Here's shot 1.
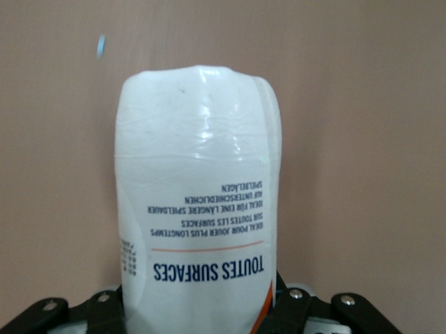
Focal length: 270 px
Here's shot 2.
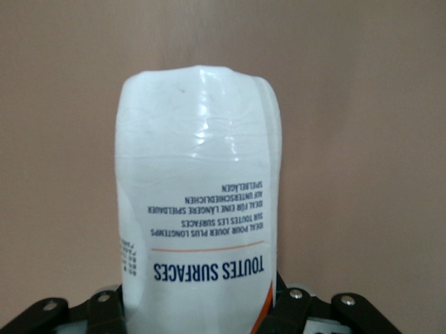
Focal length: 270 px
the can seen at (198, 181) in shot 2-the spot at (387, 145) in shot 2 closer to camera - the can seen at (198, 181) in shot 2
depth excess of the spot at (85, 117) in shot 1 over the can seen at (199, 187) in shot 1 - 0.065 m
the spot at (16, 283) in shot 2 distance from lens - 0.252 m
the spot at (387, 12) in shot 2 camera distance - 0.204 m
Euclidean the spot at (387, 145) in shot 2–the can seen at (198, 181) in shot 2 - 0.196 m
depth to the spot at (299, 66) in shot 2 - 0.213 m
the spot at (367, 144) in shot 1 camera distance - 0.179 m
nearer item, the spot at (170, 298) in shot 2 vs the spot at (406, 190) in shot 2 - the spot at (170, 298) in shot 2
